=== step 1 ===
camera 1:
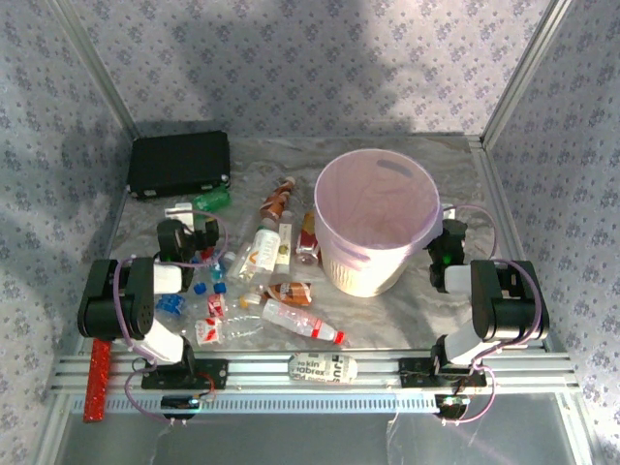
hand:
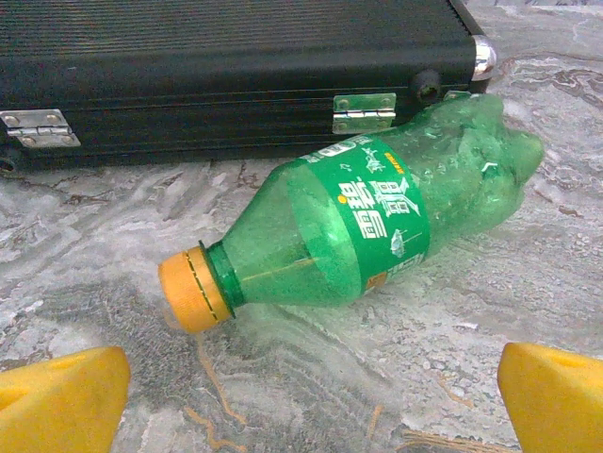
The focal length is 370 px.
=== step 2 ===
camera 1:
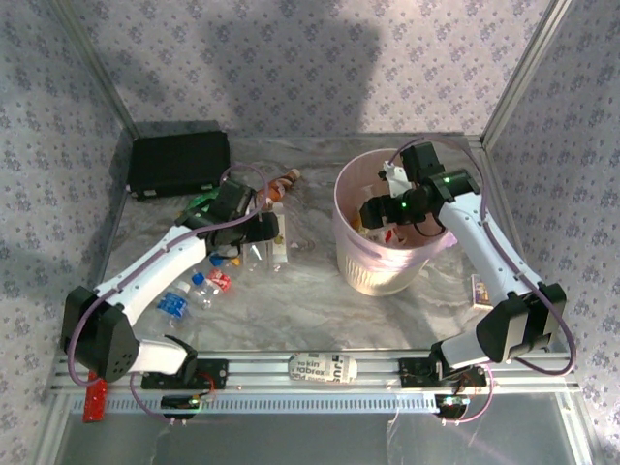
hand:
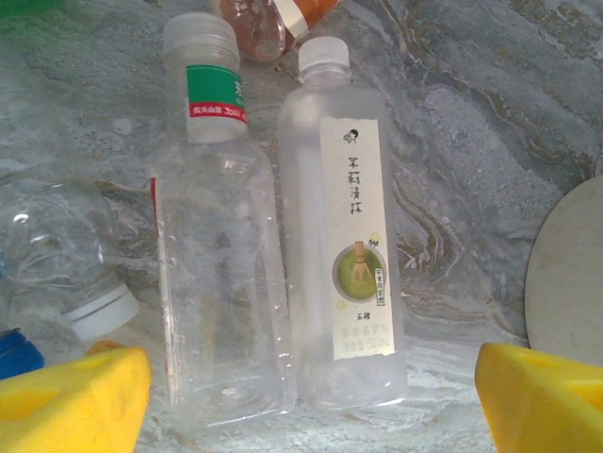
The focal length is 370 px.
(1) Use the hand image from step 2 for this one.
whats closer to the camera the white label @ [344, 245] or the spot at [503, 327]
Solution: the white label @ [344, 245]
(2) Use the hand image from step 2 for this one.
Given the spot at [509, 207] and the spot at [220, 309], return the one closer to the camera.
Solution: the spot at [220, 309]
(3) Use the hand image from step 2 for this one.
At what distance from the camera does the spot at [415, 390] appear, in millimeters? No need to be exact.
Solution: 255 mm
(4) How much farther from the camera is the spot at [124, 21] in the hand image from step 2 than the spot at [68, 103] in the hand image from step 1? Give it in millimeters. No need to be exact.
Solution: 43 mm
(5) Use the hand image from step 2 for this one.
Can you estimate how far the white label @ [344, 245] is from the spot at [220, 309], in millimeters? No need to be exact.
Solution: 67 mm
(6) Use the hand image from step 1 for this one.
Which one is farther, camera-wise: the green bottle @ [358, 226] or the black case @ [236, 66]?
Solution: the black case
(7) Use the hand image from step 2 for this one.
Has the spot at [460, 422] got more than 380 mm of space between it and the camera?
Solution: no
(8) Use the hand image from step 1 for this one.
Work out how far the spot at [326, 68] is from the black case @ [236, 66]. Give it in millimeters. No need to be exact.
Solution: 43 mm
